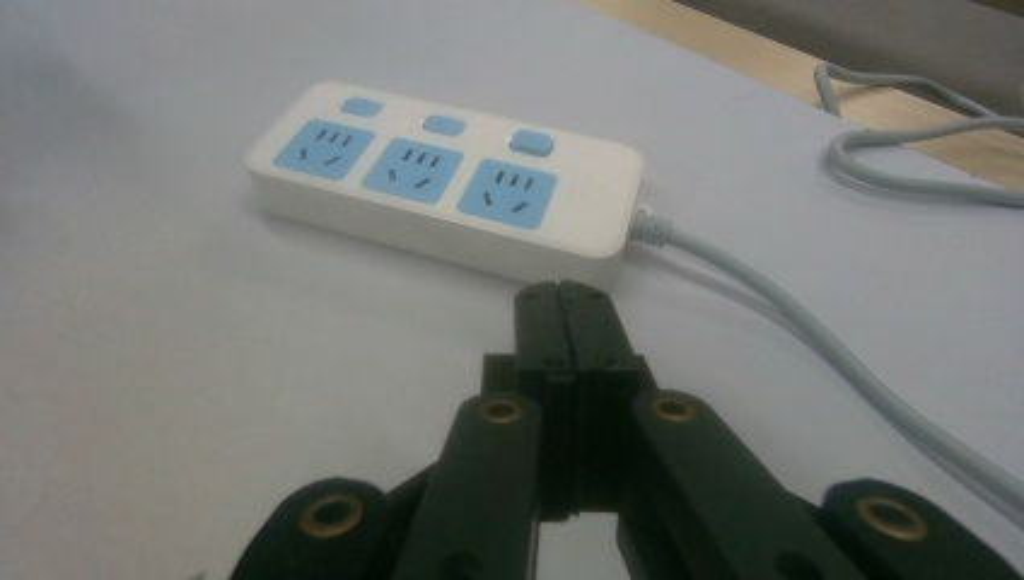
Prompt: Estimate the actual length of the power strip at pixel [489, 192].
Response: 164 mm

Prompt: What is the depth value of the blue switch button at pixel [532, 141]?
Response: 233 mm

Prompt: Distance from the power strip at pixel [489, 192] to the blue switch button at pixel [532, 141]?
Response: 36 mm

